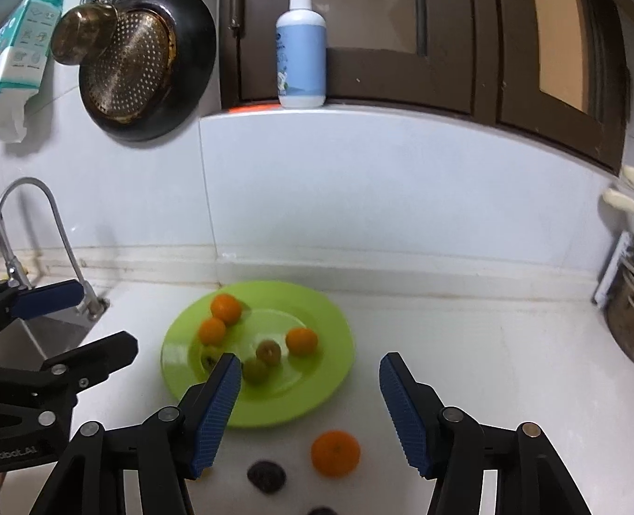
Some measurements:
Pixel (396, 148) — depth, in cm? Digits only. Answer: 31.8
Can you tell me whether pixel (280, 130) or pixel (473, 288) is closer to the camera? Answer: pixel (280, 130)
Less than 24 cm from the camera: is that where pixel (518, 180) is? Answer yes or no. Answer: no
Farther one, pixel (441, 161) or pixel (423, 253)? Answer: pixel (423, 253)
Pixel (147, 135) to pixel (518, 180), how far, in cm? Digits only. Answer: 49.9
From the camera, how far is pixel (147, 135), in cm? Digits only. Answer: 30.8
